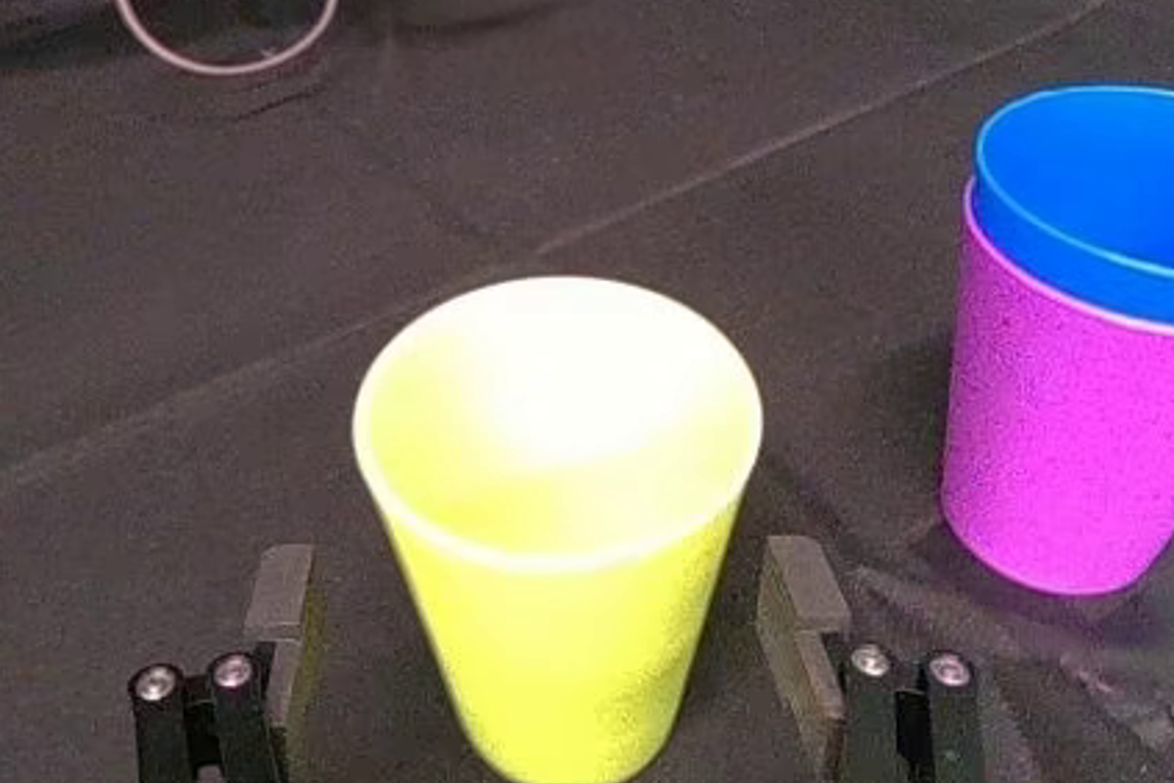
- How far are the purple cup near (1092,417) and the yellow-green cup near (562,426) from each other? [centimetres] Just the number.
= 9.5
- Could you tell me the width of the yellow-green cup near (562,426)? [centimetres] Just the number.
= 5.6
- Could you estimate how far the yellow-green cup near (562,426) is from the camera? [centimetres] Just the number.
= 20.7
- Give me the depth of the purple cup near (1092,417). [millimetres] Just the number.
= 193
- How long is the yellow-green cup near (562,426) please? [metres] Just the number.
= 0.089
